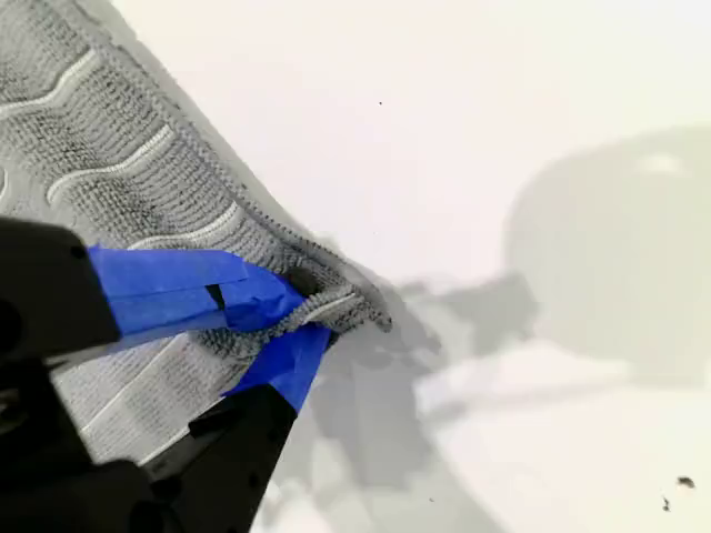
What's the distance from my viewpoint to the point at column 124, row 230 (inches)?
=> 6.1 in
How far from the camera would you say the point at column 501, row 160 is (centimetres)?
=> 11.7 cm
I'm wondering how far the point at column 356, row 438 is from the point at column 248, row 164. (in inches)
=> 3.7 in
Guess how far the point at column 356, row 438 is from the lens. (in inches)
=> 6.6 in
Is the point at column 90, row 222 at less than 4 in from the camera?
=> no
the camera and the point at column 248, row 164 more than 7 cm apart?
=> yes
